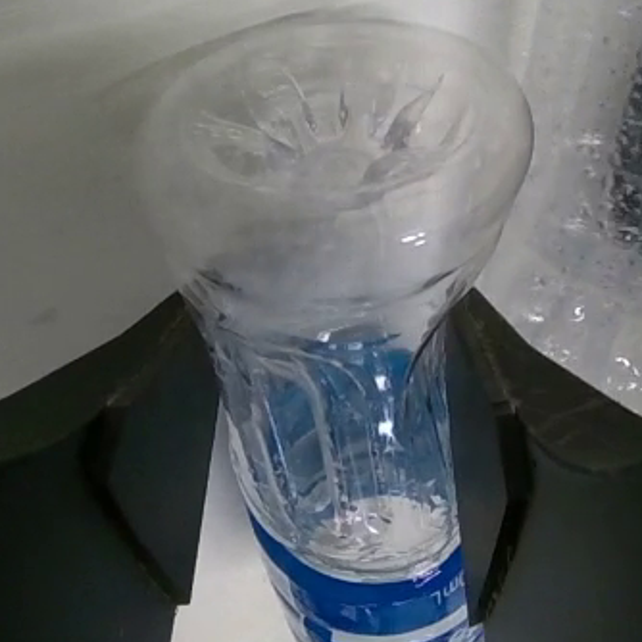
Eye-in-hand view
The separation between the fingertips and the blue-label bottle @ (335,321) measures 12 mm.
